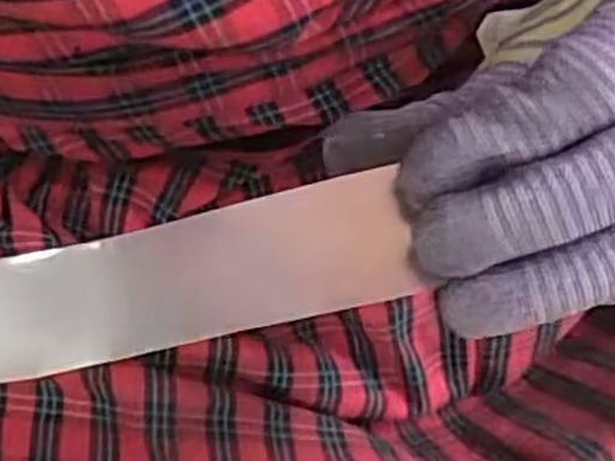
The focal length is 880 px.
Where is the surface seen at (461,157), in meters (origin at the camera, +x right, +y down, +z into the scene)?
(0.033, -0.016, 0.192)

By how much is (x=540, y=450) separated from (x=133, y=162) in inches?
7.44

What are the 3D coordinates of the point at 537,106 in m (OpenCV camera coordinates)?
(0.048, -0.026, 0.187)

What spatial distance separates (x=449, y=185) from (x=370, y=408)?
0.157 metres

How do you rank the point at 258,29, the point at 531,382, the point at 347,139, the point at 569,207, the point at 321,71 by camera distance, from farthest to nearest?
the point at 531,382 → the point at 321,71 → the point at 258,29 → the point at 347,139 → the point at 569,207

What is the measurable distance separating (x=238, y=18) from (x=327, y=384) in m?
0.145

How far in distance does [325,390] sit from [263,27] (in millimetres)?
142

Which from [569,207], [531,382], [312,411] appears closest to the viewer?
[569,207]

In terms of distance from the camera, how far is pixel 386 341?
32.6 centimetres

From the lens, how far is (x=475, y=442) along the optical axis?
14.10 inches

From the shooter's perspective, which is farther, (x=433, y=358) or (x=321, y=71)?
(x=433, y=358)

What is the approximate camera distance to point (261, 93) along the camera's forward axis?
0.917 feet

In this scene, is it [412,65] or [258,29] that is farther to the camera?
[412,65]

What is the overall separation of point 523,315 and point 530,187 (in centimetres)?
2.9

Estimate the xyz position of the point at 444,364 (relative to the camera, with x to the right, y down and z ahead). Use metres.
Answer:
(0.053, 0.052, 0.342)

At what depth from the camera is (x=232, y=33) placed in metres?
0.237

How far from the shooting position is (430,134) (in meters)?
0.196

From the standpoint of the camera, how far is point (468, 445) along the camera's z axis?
359 millimetres

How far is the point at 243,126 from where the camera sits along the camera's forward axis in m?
0.288

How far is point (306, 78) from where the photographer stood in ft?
0.923

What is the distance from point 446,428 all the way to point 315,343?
0.079 meters

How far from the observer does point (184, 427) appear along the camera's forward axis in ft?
0.958
